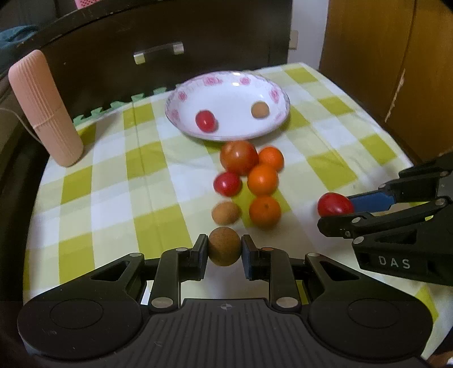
Operator: Which object, the round brown fruit or the green-and-white checked tablecloth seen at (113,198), has more distance to the camera?
Robot: green-and-white checked tablecloth
Operator: width of the small red tomato in m? Just the number.
Robot: 0.032
Operator: distance the green-and-white checked tablecloth and the round brown fruit seen at (224,246)
(Unit: m) Just the number.
Robot: 0.173
